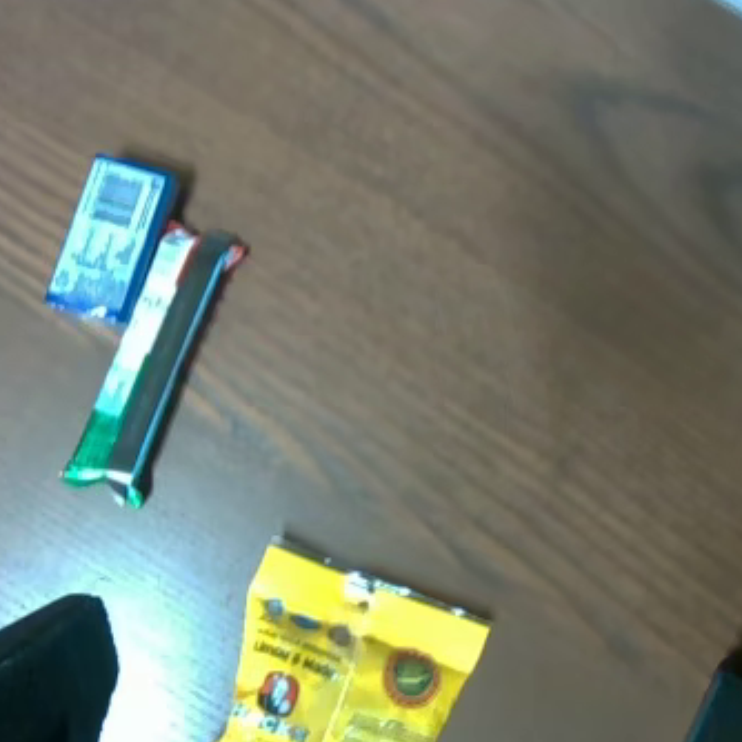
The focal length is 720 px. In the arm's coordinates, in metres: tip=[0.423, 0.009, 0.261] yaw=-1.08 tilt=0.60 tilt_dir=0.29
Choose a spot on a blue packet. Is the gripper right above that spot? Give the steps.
Blue packet: at (129, 192)
Spot straight below the gripper: (364, 516)
Gap right in the image ≈ -0.117 m
Gap up in the image ≈ 0.153 m
Image right, in the arm's axes = (cos(yaw), sin(yaw)) = (cos(-1.08), sin(-1.08)) = (0.471, -0.882)
Image up, in the arm's axes = (-sin(yaw), cos(yaw)) = (0.882, 0.471)
Move = gap right × image right + gap up × image up = -0.117 × (0.471, -0.882) + 0.153 × (0.882, 0.471) = (0.080, 0.175) m
New position = tip + move = (0.423, 0.009) + (0.080, 0.175) = (0.503, 0.184) m
Distance to move = √(0.080² + 0.175²) = 0.192 m
Lined up (within 0.02 m)? 0.192 ≥ 0.02, so no
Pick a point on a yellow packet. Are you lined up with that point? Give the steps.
Yellow packet: at (361, 654)
Spot straight below the gripper: (364, 516)
Gap right in the image ≈ -0.001 m
Gap up in the image ≈ -0.063 m
Image right, in the arm's axes = (cos(yaw), sin(yaw)) = (cos(-1.08), sin(-1.08)) = (0.471, -0.882)
Image up, in the arm's axes = (-sin(yaw), cos(yaw)) = (0.882, 0.471)
Move = gap right × image right + gap up × image up = -0.001 × (0.471, -0.882) + (-0.063) × (0.882, 0.471) = (-0.056, -0.029) m
New position = tip + move = (0.423, 0.009) + (-0.056, -0.029) = (0.367, -0.020) m
Distance to move = √((-0.056)² + (-0.029)²) = 0.063 m
Lined up (within 0.02 m)? 0.063 ≥ 0.02, so no
